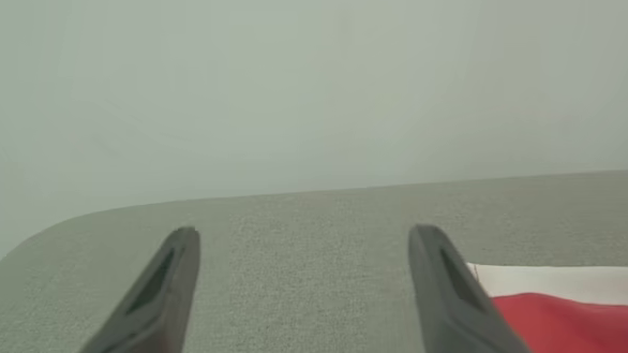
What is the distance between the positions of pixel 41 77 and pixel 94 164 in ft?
0.427

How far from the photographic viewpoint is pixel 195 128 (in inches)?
27.57

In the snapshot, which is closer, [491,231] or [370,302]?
[370,302]

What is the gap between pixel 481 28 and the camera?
25.30 inches

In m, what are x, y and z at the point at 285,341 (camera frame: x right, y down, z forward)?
(-0.017, 0.100, 0.309)

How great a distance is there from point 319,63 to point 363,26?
0.068 m

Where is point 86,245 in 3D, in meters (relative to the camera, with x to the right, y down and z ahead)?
(-0.214, 0.064, 0.481)

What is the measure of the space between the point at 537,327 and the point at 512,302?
0.023 metres

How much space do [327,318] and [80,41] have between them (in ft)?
1.725

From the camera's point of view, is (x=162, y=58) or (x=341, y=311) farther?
(x=162, y=58)

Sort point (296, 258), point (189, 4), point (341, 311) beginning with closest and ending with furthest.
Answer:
1. point (341, 311)
2. point (296, 258)
3. point (189, 4)

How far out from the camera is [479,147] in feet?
2.277

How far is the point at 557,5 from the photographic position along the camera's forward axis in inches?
24.81

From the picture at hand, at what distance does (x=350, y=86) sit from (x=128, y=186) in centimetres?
33.9

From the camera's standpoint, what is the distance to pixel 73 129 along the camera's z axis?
70.8 centimetres

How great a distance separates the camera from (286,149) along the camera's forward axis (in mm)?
706

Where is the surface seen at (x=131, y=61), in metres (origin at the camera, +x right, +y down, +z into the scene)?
(-0.232, -0.145, 0.674)

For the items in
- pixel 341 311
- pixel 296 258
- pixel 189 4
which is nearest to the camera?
pixel 341 311

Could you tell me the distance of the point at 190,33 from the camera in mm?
658

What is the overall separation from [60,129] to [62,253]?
0.292m

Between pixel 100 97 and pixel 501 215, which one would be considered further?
pixel 100 97

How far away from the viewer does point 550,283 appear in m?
0.318

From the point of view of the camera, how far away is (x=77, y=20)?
0.659 meters
